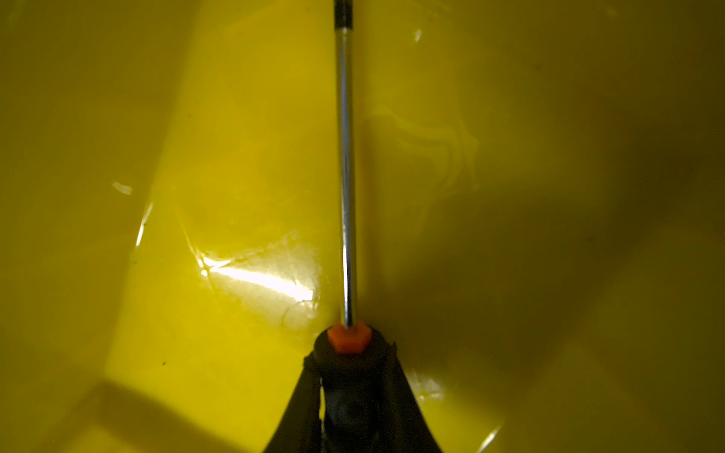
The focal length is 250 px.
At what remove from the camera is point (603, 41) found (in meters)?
0.070

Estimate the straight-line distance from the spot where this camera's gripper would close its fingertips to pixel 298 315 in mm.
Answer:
26

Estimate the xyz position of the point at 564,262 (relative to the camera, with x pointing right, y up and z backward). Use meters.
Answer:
(0.072, -0.013, -0.085)

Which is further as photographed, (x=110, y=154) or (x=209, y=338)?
(x=209, y=338)

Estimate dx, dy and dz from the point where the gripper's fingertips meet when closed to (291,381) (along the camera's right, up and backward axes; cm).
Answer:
(-2.5, -1.5, -1.6)

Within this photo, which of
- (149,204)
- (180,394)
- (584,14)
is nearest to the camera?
(584,14)

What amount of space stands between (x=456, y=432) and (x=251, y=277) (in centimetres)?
10.3

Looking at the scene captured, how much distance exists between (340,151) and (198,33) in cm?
5.8

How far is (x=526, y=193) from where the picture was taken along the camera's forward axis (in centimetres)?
8.2

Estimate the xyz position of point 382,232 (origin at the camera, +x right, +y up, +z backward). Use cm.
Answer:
(1.1, -0.4, -9.1)

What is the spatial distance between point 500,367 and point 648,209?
0.068m

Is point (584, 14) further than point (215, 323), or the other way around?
point (215, 323)

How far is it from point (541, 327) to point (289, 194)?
0.332ft

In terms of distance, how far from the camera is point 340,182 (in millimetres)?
80

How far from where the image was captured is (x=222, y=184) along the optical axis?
0.092 meters

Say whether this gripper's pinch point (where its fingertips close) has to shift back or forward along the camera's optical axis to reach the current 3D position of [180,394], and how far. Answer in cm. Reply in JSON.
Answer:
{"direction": "forward", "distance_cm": 2.4}

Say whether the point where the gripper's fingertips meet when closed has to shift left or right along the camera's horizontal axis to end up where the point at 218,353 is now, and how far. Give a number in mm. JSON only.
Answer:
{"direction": "left", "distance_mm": 56}

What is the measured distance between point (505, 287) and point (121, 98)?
0.134 metres

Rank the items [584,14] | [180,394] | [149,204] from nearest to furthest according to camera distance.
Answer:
[584,14] < [149,204] < [180,394]

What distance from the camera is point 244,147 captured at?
0.289 feet

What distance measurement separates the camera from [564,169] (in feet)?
0.258

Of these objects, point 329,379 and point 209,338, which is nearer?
point 329,379

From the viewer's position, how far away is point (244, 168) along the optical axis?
0.090 m

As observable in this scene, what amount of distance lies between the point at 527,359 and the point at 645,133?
7.8 centimetres

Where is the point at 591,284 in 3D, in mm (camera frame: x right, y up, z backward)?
(81, -20, -85)

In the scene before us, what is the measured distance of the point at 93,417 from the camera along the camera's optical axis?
123 millimetres

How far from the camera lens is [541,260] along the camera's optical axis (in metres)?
0.086
